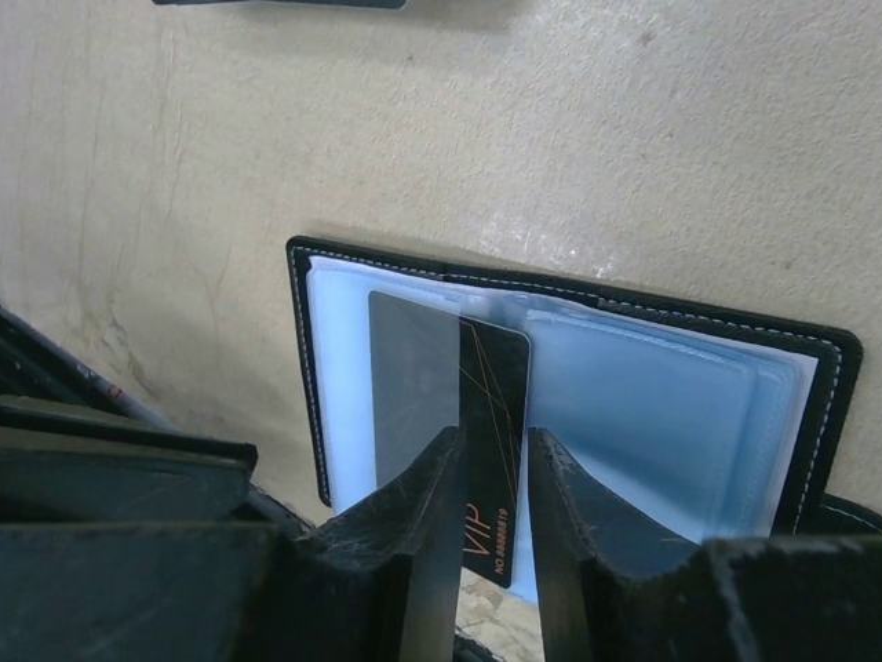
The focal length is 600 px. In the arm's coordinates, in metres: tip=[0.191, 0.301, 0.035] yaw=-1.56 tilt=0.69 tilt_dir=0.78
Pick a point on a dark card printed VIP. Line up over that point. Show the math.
Dark card printed VIP: at (449, 362)
Where the gripper would land: (522, 422)
Error right in the picture ≈ -0.022 m
Error up in the picture ≈ 0.013 m
Picture right, in the arm's axes = (cos(yaw), sin(yaw)) = (cos(-1.56), sin(-1.56)) = (0.011, -1.000)
Picture up, in the arm's axes = (-sin(yaw), cos(yaw)) = (1.000, 0.011)
Move = error right * picture right + error up * picture up = -0.022 * (0.011, -1.000) + 0.013 * (1.000, 0.011) = (0.013, 0.022) m
Target = tip + move = (0.191, 0.301) + (0.013, 0.022) = (0.204, 0.323) m
Length of the move = sqrt(0.013^2 + 0.022^2) = 0.026 m
Lined up before the move (within 0.02 m)? 0.026 >= 0.02, so no
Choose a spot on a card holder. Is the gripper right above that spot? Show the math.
Card holder: at (688, 393)
Where the gripper would land: (522, 422)
Error right in the picture ≈ 0.041 m
Error up in the picture ≈ 0.016 m
Picture right, in the arm's axes = (cos(yaw), sin(yaw)) = (cos(-1.56), sin(-1.56)) = (0.011, -1.000)
Picture up, in the arm's axes = (-sin(yaw), cos(yaw)) = (1.000, 0.011)
Move = error right * picture right + error up * picture up = 0.041 * (0.011, -1.000) + 0.016 * (1.000, 0.011) = (0.016, -0.041) m
Target = tip + move = (0.191, 0.301) + (0.016, -0.041) = (0.207, 0.260) m
Length of the move = sqrt(0.016^2 + (-0.041)^2) = 0.044 m
Lined up (within 0.02 m)? 0.044 >= 0.02, so no
